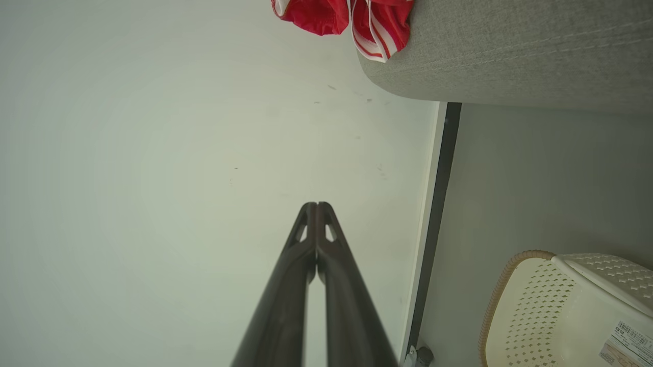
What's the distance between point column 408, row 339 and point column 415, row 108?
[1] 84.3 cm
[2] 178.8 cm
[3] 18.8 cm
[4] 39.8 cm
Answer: [1] 84.3 cm
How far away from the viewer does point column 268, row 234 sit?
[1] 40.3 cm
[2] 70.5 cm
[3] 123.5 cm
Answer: [2] 70.5 cm
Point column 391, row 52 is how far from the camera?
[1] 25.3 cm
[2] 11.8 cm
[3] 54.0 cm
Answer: [1] 25.3 cm
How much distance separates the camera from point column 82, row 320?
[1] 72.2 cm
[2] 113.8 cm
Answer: [1] 72.2 cm
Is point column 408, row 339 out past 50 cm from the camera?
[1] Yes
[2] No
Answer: [1] Yes
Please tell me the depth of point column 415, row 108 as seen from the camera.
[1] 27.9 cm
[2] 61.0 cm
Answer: [2] 61.0 cm
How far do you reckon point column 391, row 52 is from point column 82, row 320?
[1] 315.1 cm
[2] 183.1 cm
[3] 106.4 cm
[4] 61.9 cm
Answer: [3] 106.4 cm
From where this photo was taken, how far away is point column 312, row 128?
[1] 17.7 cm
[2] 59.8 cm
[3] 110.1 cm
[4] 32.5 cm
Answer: [2] 59.8 cm
